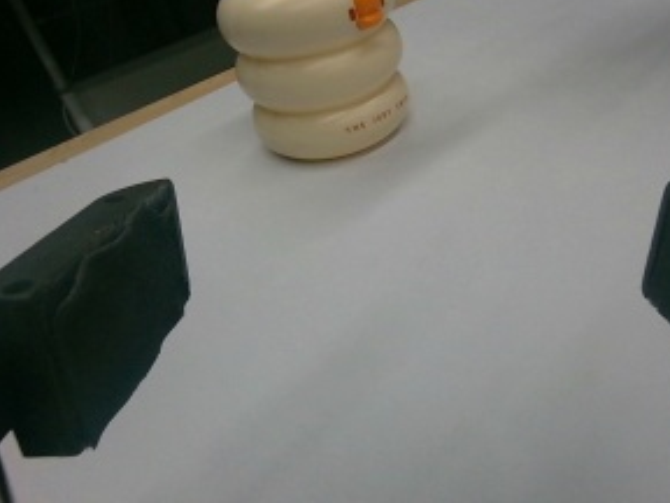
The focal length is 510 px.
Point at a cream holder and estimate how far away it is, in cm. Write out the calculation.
Pixel: (315, 54)
Edge pixels: (239, 79), (402, 38)
Apparent size = sqrt((402 - 239)^2 + (79 - 38)^2) = 168 px
True size: about 9.6 cm
Distance = focal length * true size / apparent size = 510 * 9.6 / 168 = 29.1 cm
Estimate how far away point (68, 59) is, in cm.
153.2
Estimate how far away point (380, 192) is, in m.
0.27
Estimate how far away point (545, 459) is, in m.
0.15
